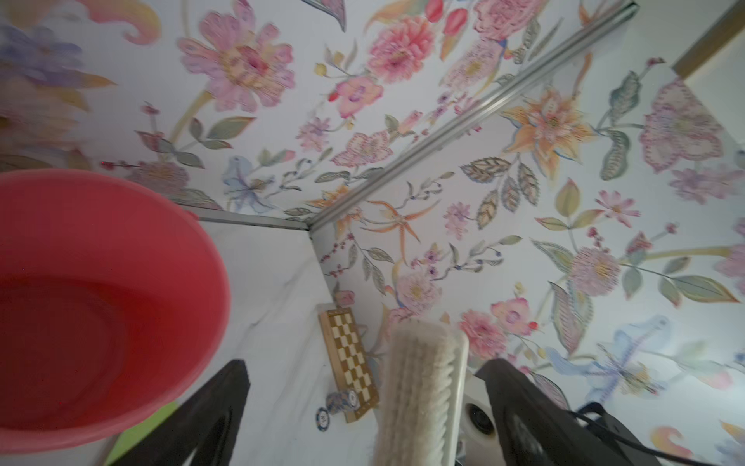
- What is the separation between the fingertips and the bucket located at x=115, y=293?
- 40.3cm from the fingertips.
